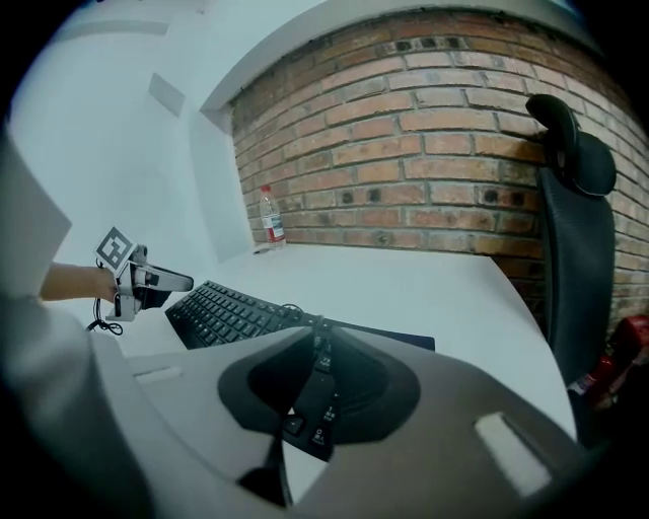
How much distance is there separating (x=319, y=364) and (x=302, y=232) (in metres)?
0.46

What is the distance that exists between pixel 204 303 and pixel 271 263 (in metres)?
0.23

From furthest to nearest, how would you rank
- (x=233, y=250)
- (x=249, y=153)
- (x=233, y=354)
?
(x=233, y=250), (x=249, y=153), (x=233, y=354)

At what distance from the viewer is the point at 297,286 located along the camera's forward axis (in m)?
0.30

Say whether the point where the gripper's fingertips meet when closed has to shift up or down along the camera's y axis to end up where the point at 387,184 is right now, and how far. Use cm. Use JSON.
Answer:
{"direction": "up", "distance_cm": 22.5}

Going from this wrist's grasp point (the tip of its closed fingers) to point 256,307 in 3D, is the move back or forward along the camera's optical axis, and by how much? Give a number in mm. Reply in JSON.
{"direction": "forward", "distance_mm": 108}

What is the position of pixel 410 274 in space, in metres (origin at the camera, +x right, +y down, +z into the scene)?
(0.171, 0.041, 0.280)

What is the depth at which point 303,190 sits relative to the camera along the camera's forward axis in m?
0.48

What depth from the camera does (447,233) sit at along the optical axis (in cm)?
31.6

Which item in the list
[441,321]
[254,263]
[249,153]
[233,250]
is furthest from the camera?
[233,250]

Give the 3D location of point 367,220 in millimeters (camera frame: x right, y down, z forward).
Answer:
(121, -92, 412)

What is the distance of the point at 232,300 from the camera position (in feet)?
0.78

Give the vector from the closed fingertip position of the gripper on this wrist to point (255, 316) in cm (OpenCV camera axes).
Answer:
(-8.8, 3.5, 8.8)

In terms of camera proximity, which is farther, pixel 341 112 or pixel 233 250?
pixel 233 250

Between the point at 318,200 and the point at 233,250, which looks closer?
the point at 318,200

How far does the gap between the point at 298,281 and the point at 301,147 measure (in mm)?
404

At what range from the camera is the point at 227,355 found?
0.197 feet

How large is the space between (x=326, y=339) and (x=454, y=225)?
15.00 inches

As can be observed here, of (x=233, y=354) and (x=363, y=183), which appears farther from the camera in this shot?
(x=363, y=183)

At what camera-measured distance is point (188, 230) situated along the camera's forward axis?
50.4 cm

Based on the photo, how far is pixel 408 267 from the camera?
306 mm

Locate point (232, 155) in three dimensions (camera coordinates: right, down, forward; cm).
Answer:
(-41.9, -45.2, 57.8)

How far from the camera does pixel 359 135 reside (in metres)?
0.33

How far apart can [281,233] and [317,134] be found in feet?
1.10

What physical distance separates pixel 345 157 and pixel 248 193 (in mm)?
458

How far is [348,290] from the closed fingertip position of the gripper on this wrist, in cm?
17.0

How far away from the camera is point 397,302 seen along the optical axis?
217 mm
